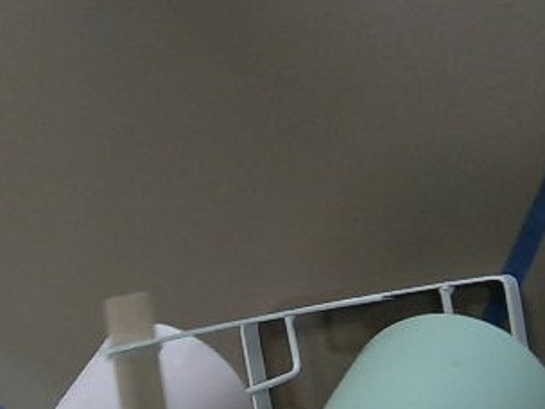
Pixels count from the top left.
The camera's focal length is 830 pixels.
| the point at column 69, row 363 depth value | 48.1 cm. |
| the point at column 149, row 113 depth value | 45.5 cm. |
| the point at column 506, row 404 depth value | 23.9 cm. |
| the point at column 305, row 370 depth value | 40.2 cm. |
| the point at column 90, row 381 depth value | 30.1 cm. |
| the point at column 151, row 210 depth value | 45.2 cm. |
